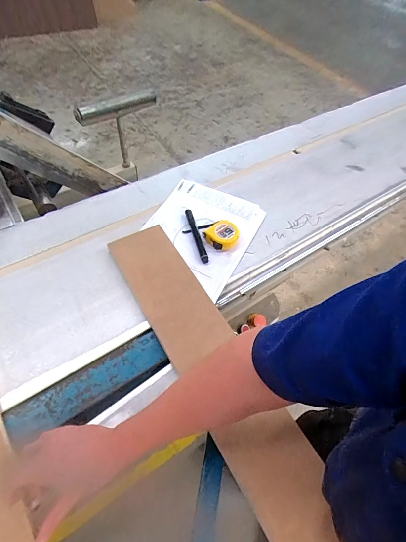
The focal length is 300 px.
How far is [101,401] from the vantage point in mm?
482

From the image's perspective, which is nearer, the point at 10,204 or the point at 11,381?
the point at 11,381

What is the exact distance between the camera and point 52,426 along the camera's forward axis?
445mm

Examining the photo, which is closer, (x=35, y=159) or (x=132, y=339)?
(x=132, y=339)

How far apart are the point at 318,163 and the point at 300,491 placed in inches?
30.90

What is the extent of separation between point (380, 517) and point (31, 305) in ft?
1.902

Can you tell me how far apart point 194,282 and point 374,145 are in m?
0.808

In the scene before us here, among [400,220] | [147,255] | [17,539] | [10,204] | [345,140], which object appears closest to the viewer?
[17,539]

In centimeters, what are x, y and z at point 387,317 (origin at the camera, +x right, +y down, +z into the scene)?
(13.2, 3.3, 21.4)

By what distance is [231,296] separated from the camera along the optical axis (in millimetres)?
621

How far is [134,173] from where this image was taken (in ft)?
4.088

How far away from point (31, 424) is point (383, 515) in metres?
0.447

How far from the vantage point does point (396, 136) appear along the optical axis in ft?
3.276

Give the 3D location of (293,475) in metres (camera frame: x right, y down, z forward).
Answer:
(0.127, 0.288, 0.425)

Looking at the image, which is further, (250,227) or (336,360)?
(250,227)

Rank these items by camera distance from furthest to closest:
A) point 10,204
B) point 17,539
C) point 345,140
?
point 345,140 → point 10,204 → point 17,539

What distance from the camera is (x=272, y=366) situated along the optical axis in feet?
0.942

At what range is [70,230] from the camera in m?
0.688

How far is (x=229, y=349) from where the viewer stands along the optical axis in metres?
0.338

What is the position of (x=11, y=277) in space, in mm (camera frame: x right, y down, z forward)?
(-379, 13, 596)

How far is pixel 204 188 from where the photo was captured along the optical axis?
30.52 inches

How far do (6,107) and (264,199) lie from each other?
0.699 m

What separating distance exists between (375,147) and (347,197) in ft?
1.041
